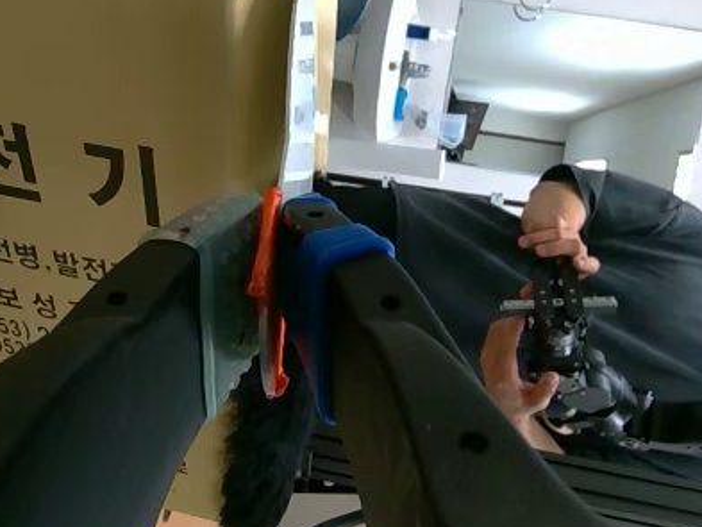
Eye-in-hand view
The point at (511, 506) appears at a camera distance of 0.2 ft.
From the viewpoint of this photo, the point at (433, 72) is 8.4 ft away.
Between the point at (433, 72) and the point at (681, 58), the distance is 3.1 ft.
The vector from the point at (572, 34) to the point at (77, 242) has a length of 9.0 ft.
Seen from the camera, the point at (572, 34) lies at a depth of 8.5 ft.
Comparing the point at (681, 58) with the point at (77, 242), the object at greater depth is the point at (681, 58).
The point at (661, 152) is at a depth of 8.8 ft.
